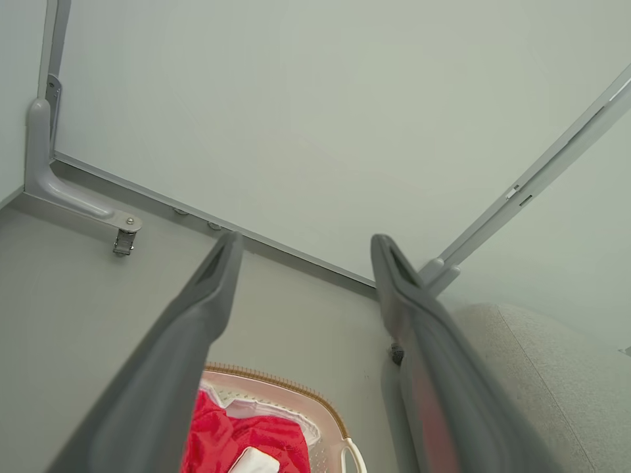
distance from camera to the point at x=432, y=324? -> 7.4 centimetres
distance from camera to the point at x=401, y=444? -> 68.2 centimetres
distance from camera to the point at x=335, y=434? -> 47.1 centimetres
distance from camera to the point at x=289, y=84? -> 58.9 centimetres
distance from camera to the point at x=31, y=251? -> 54.1 centimetres
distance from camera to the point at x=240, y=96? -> 59.5 centimetres
